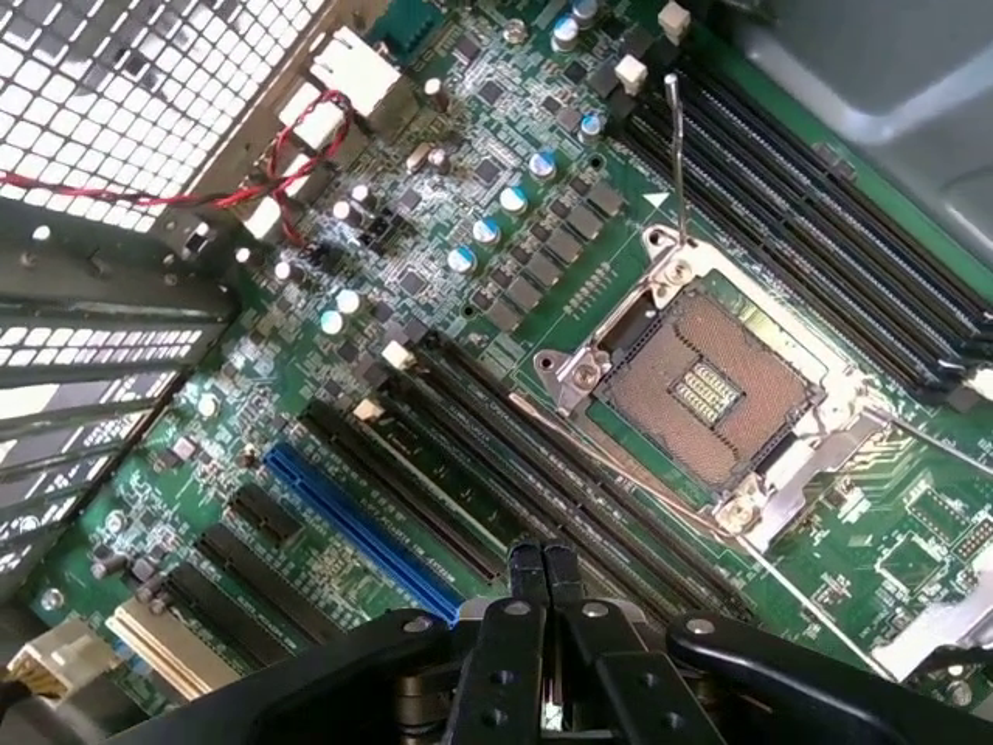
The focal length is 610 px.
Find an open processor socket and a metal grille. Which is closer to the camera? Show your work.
Open processor socket: at (706, 381), depth ≈ 20.7 cm
Metal grille: at (140, 93), depth ≈ 14.1 cm
Depths: 14.1 < 20.7
Closer: metal grille
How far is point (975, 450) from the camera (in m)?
0.202
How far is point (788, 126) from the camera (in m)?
0.199
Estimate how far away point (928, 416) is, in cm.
20.2
